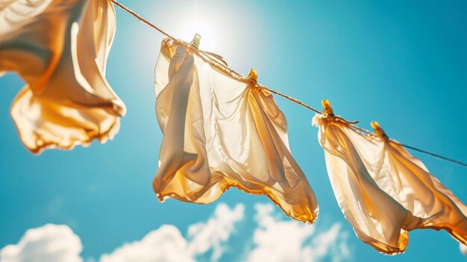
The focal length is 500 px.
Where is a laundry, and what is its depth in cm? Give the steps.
Pixel: (223, 136)
Endpoints: (156, 69), (312, 222)
Apparent size = sqrt((312 - 156)^2 + (222 - 69)^2) = 219 px
Physical size ≈ 55.0 cm
Distance = focal length * physical size / apparent size = 500 * 55.0 / 219 = 125.6 cm
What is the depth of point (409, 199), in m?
1.524
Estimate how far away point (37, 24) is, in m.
1.001
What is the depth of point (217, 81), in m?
1.469
